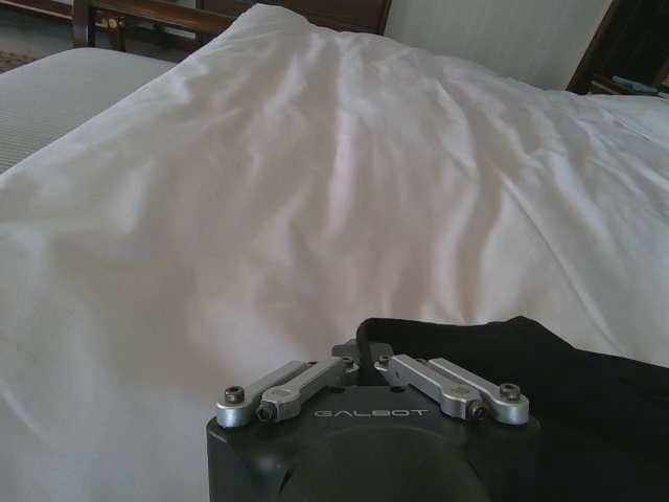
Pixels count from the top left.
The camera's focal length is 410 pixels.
Q1. Is the spot at pixel 234,315 nearer to the camera than the spot at pixel 562,207, or the other way round?
[A] the spot at pixel 562,207 [B] the spot at pixel 234,315
A1. [B] the spot at pixel 234,315

Q2. What distance separates the spot at pixel 411,416 from the camera?
[A] 34.0 centimetres [B] 21.1 centimetres [C] 13.1 centimetres
A2. [C] 13.1 centimetres

Q3. I'm wondering how far the spot at pixel 92,251 is from the spot at pixel 411,416.
[A] 21.0 centimetres [B] 14.8 centimetres [C] 29.8 centimetres [D] 42.2 centimetres
A3. [A] 21.0 centimetres

Q4. Distance from the spot at pixel 562,207 to the spot at pixel 517,257?
[A] 16.7 centimetres [B] 40.0 centimetres [C] 25.8 centimetres
A4. [A] 16.7 centimetres

